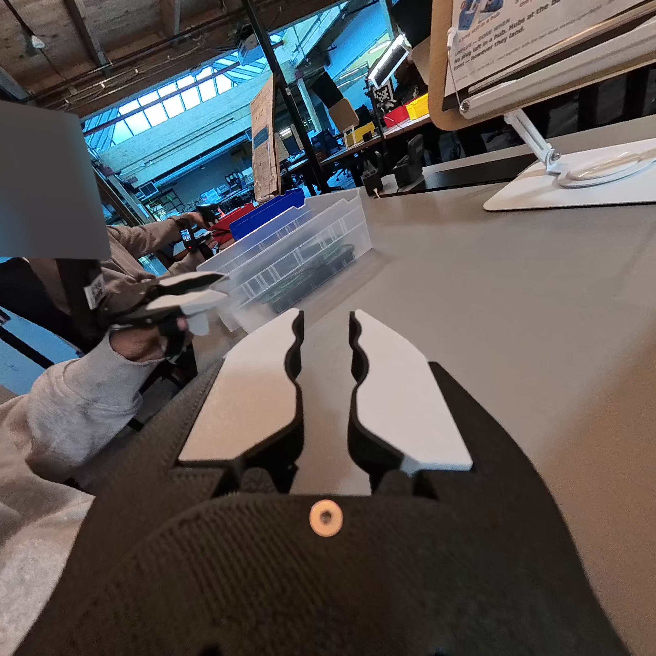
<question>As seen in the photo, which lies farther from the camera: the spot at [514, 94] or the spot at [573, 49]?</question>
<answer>The spot at [514, 94]</answer>
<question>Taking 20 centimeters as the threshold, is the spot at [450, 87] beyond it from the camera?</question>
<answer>Yes</answer>
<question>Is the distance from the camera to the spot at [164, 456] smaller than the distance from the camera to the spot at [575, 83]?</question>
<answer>Yes</answer>
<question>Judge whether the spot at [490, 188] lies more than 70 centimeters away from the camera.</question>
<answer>No</answer>
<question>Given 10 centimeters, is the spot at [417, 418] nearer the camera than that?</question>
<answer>Yes</answer>
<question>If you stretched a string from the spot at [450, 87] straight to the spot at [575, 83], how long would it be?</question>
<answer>14.0 centimeters</answer>
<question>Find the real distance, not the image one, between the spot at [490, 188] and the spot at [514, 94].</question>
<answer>20.3 centimeters</answer>
